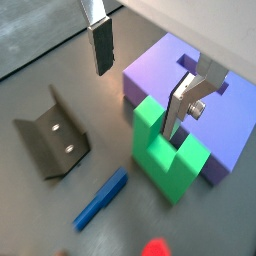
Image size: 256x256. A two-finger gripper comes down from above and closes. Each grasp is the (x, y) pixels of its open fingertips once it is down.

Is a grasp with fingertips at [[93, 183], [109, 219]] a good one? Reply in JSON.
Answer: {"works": true}

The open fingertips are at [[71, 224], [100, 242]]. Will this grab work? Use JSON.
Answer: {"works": false, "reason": "off_balance"}

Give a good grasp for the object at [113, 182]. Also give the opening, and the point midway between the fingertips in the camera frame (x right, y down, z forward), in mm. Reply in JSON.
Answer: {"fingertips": [[94, 186], [110, 213]], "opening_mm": 43, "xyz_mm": [-38, 88, 256]}

